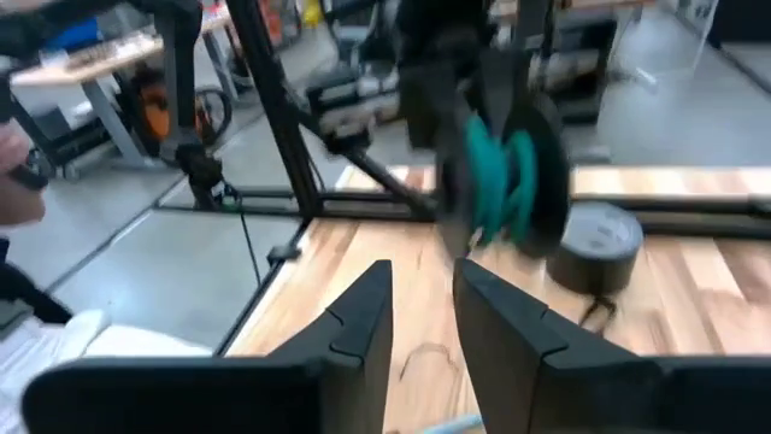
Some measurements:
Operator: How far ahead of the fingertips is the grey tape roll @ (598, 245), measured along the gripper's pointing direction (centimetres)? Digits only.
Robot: 32.3
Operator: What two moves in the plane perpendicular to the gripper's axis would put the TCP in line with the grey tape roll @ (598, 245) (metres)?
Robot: 0.244 right, 0.142 down
